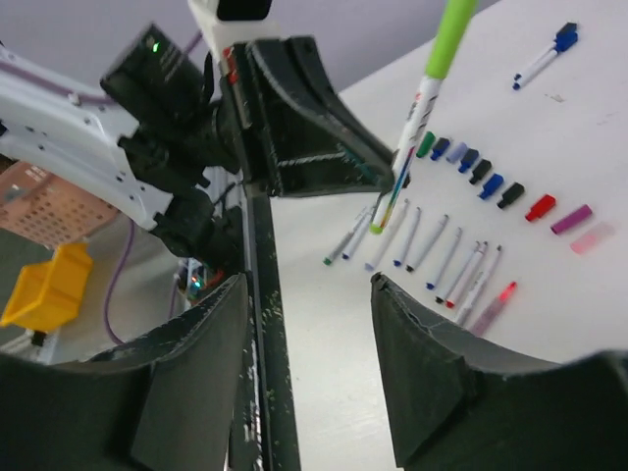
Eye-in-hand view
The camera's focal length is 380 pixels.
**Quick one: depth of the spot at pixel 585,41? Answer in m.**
0.509

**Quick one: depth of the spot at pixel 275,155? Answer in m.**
0.245

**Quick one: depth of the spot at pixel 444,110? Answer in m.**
0.568

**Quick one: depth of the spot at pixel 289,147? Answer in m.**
0.245

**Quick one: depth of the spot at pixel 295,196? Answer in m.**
0.257

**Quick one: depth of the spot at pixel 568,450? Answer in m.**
0.042

